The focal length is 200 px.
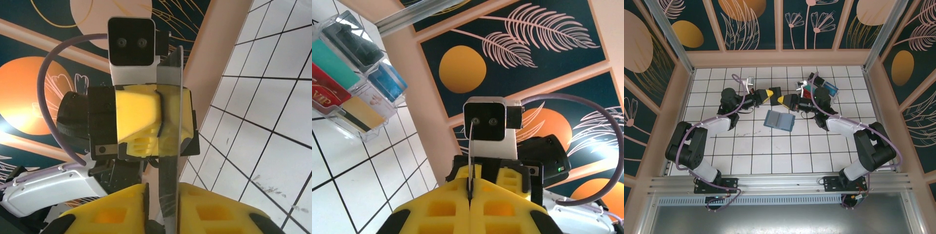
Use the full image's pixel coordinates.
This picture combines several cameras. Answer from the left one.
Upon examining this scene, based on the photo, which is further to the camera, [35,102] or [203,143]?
[35,102]

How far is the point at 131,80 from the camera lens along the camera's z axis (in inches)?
7.51

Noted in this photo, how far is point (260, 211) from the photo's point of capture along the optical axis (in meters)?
0.06

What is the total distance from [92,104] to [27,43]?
1.948 feet

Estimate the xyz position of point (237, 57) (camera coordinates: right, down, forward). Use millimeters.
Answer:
(236, -171, 577)

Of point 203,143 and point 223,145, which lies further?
point 203,143

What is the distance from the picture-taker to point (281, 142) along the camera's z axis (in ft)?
1.10

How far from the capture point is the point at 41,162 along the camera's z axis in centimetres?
70.4

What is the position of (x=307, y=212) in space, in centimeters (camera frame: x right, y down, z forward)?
(19.9, 12.6, 25.8)

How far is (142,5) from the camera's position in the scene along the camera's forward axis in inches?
24.93

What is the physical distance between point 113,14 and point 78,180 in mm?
530

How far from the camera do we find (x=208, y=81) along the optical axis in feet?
2.28

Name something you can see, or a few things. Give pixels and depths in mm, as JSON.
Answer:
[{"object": "thin grey plastic credit card", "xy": [171, 158], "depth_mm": 89}]

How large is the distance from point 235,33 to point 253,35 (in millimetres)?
122

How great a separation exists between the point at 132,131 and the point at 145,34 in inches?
4.12

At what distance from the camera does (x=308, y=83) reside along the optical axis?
32.0 centimetres

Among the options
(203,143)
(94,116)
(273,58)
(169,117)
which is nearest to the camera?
(169,117)

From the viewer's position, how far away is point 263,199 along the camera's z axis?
0.33 meters
